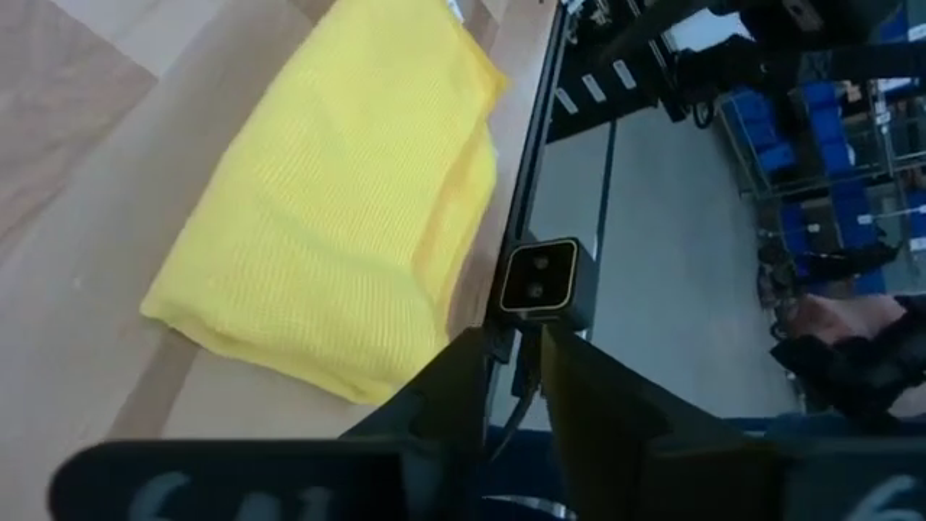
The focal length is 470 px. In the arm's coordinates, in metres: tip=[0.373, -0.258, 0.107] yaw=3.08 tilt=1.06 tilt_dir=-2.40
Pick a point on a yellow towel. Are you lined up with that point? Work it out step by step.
Yellow towel: pixel (307, 280)
Spot straight below the gripper: (281, 374)
Offset right in the picture ≈ -0.004 m
Offset up in the picture ≈ 0.032 m
Picture right, in the arm's axes = (cos(yaw), sin(yaw)) = (cos(3.08), sin(3.08)) = (-0.998, 0.062)
Picture up, in the arm's axes = (-sin(yaw), cos(yaw)) = (-0.062, -0.998)
Move = offset right · picture right + offset up · picture up = -0.004 · (-0.998, 0.062) + 0.032 · (-0.062, -0.998) = (0.002, -0.032) m
Target = tip + move = (0.373, -0.258) + (0.002, -0.032) = (0.375, -0.290) m
Length of the move = √(0.002² + (-0.032)²) = 0.032 m
Lined up (within 0.02 m)? 0.032 ≥ 0.02, so no
